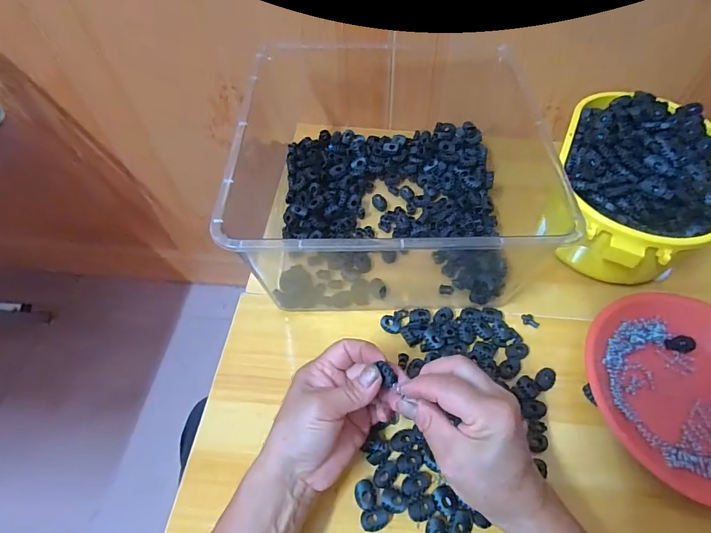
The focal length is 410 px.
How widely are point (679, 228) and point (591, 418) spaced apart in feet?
0.640

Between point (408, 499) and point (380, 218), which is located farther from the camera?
point (380, 218)

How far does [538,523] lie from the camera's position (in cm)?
25.4

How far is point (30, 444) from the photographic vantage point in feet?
2.977

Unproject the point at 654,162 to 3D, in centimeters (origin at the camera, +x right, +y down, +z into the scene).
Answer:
(29.1, -10.1, 38.3)

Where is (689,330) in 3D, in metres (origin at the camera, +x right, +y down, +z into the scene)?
(0.344, 0.066, 0.404)

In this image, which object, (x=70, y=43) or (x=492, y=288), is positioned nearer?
(x=492, y=288)

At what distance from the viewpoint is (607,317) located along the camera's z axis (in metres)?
0.405

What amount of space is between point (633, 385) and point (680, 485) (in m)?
0.088

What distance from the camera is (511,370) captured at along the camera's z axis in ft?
1.289

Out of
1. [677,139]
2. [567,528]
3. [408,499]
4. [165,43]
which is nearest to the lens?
[567,528]

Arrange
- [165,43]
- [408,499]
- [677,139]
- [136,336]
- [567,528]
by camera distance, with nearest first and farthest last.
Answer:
[567,528] → [408,499] → [677,139] → [165,43] → [136,336]

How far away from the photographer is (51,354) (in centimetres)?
100.5

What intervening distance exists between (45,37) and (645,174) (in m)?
0.738

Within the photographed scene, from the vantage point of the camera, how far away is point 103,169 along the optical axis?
792mm

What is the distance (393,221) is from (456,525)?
0.318 meters

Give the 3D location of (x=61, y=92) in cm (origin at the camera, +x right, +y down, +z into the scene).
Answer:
(-43.2, -25.8, 64.4)

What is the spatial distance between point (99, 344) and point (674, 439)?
1123mm

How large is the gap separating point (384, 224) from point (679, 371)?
342mm

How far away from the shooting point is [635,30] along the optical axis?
0.482m

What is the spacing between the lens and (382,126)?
61.4cm

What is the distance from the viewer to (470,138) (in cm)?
52.8

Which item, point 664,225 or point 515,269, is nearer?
point 664,225
